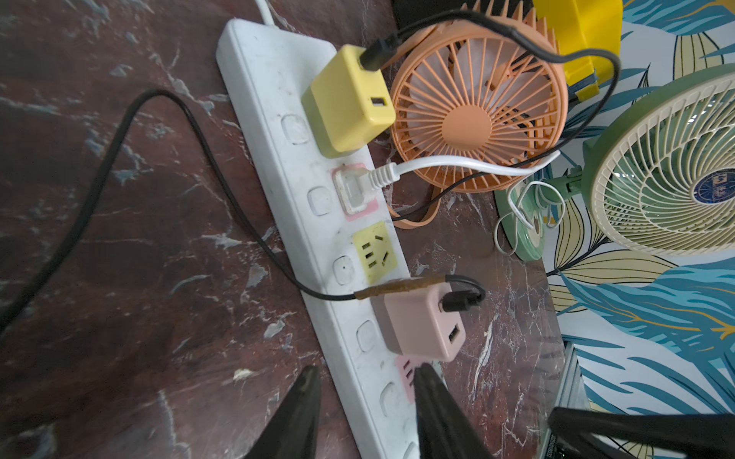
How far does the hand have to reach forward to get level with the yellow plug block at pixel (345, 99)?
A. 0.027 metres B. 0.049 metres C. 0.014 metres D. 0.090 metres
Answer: D
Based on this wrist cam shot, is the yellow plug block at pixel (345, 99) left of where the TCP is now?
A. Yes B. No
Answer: A
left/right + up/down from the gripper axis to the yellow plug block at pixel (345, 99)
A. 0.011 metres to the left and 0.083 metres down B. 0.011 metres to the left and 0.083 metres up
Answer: B
